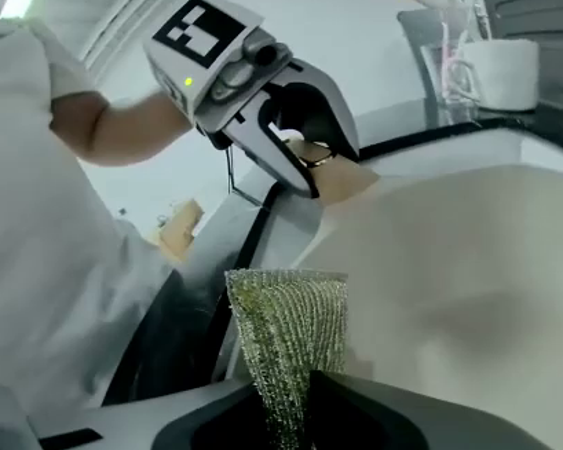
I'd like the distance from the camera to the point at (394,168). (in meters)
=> Around 0.216 m.
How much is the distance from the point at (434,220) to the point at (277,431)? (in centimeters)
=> Around 16.6 cm.
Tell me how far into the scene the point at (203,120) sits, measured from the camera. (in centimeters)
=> Around 17.5 cm.
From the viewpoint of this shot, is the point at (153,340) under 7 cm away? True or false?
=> False.
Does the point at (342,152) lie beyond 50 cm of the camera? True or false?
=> False.
